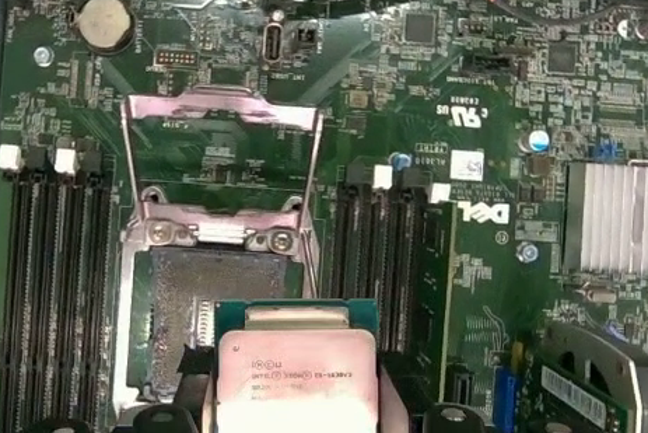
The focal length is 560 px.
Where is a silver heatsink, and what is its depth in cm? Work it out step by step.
Pixel: (629, 215)
Endpoints: (627, 272), (633, 164)
Span in pixels = √((633 - 627)² + (272 - 164)²) = 108 px
Real span ≈ 4.2 cm
Depth = focal length × real span / span in pixels = 560 × 4.2 / 108 = 21.8 cm
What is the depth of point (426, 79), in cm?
22.0
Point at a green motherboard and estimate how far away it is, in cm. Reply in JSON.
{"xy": [440, 93], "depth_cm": 22.0}
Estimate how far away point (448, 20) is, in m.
0.221
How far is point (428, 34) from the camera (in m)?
0.220
